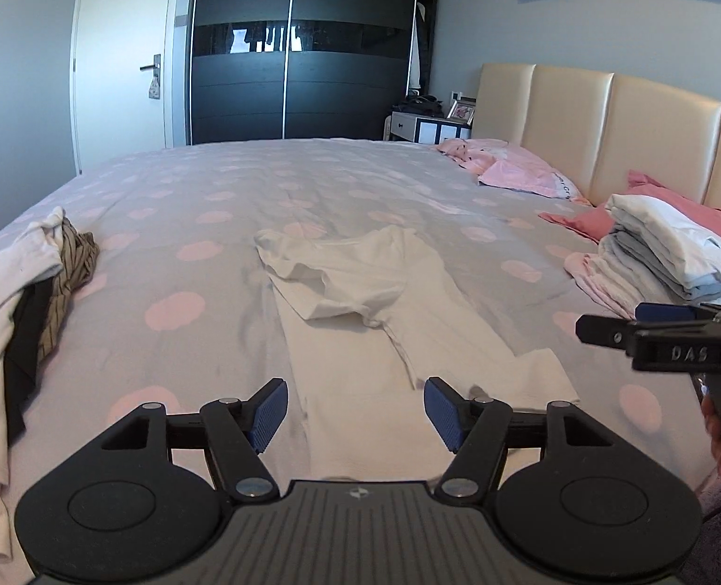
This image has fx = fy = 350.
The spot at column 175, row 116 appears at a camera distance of 6.6 feet.
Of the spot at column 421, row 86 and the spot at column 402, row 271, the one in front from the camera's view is the spot at column 402, row 271.
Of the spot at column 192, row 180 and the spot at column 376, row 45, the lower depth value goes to the spot at column 192, row 180.
